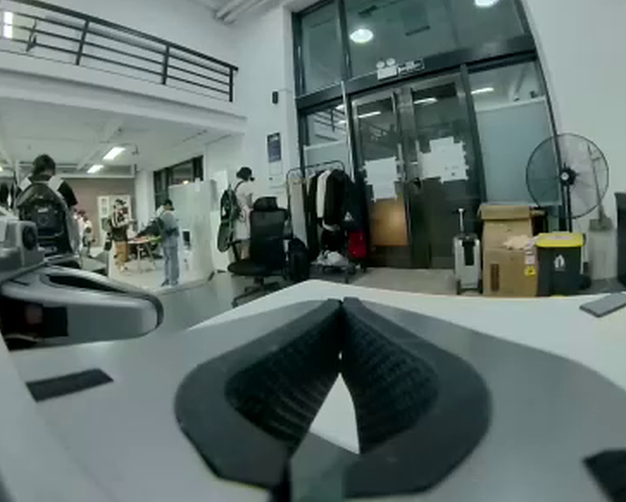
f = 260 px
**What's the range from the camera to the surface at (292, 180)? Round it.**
387 cm or so.

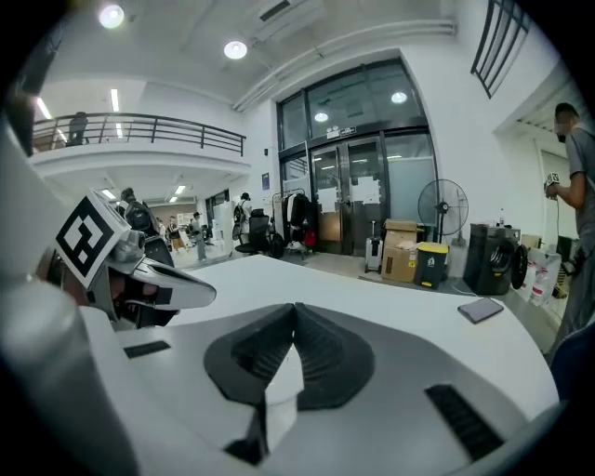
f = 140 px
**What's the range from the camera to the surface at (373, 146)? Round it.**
230 cm or so.

